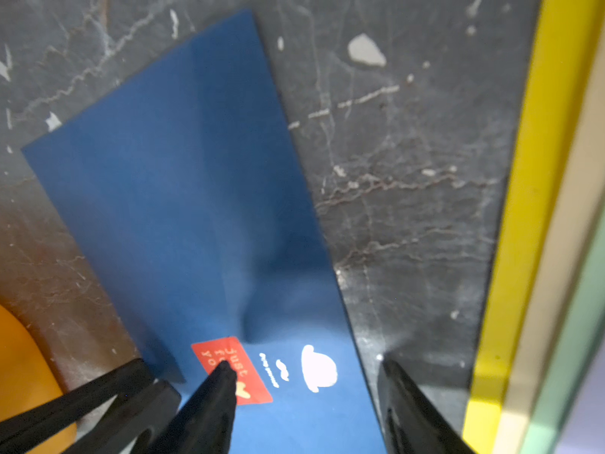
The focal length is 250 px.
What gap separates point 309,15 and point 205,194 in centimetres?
5.7

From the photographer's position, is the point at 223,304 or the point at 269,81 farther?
the point at 223,304

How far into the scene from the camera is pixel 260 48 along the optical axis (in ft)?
0.21

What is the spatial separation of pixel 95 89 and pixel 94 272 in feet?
0.25

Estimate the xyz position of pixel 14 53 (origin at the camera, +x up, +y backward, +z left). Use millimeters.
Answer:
(54, -89, 95)

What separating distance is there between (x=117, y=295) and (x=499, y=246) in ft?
0.50

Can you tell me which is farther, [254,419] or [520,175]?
[254,419]

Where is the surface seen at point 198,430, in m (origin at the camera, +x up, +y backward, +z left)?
(-0.048, -0.065, 0.026)

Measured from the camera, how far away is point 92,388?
11.2cm

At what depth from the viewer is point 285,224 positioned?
82 millimetres

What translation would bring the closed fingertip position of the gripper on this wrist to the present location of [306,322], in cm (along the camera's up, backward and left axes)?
(1.7, -0.1, 0.3)

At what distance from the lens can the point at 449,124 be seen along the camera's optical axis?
0.06 m

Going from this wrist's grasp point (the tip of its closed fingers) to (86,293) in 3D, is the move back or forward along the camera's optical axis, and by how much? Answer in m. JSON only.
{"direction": "forward", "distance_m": 0.036}

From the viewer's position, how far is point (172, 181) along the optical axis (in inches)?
3.51

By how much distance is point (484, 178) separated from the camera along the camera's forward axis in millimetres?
62

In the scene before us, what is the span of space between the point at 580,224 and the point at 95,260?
0.17m

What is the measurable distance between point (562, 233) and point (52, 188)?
17.4 cm

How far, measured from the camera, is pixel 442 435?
60 mm

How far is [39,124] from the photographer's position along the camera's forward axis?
3.83 inches

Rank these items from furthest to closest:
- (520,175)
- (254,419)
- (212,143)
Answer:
(254,419)
(212,143)
(520,175)

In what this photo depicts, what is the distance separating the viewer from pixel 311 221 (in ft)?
0.26

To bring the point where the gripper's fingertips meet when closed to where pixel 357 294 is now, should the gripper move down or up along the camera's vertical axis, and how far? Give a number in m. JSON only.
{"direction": "up", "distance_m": 0.030}

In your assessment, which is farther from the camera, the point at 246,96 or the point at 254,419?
the point at 254,419

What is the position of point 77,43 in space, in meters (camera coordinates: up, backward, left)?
(0.052, -0.080, 0.068)

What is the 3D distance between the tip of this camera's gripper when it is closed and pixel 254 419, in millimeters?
60

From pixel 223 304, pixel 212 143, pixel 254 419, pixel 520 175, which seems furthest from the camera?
pixel 254 419

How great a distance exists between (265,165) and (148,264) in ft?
0.23
